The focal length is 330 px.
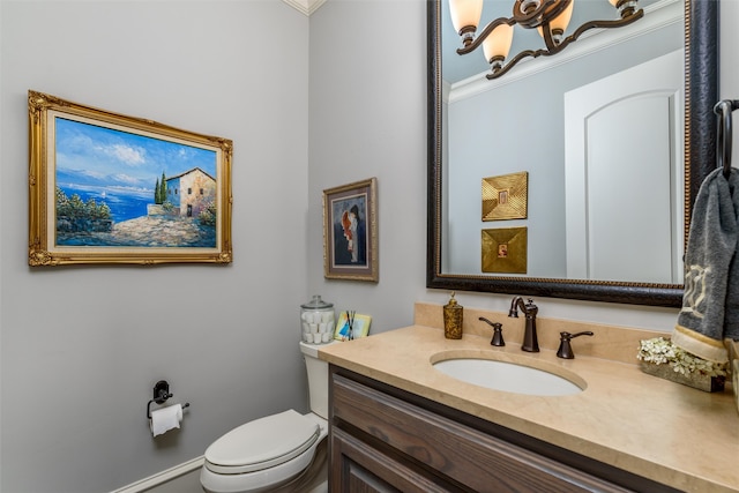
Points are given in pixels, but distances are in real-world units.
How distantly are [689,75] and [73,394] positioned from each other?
230 cm

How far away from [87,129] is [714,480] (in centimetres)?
199

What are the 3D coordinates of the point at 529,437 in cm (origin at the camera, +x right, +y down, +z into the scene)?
(30, 36, 63)

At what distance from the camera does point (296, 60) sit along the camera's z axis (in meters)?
2.04

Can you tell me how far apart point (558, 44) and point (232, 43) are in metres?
1.55

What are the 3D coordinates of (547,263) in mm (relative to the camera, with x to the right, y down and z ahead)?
(599, 58, 1113)

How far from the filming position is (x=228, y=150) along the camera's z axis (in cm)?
172

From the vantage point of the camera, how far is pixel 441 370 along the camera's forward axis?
3.44 feet

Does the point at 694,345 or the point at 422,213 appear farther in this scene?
the point at 422,213

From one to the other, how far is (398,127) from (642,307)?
1.15 metres

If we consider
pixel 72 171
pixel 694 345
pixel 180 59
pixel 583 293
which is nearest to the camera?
pixel 694 345

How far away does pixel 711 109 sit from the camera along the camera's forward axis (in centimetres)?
82

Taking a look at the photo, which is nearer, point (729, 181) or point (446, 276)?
point (729, 181)

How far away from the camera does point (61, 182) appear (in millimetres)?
1273

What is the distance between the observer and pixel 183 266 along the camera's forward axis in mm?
1591

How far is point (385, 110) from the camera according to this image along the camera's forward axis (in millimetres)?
1621

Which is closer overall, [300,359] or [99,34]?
[99,34]

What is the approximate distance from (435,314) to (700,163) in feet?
3.03

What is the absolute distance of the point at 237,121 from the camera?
1.77 metres

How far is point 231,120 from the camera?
5.75ft

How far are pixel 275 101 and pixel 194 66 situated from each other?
0.43 metres

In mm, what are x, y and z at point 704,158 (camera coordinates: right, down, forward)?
(839, -219, 830)

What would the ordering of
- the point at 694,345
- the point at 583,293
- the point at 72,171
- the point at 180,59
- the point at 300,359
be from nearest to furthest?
the point at 694,345
the point at 583,293
the point at 72,171
the point at 180,59
the point at 300,359
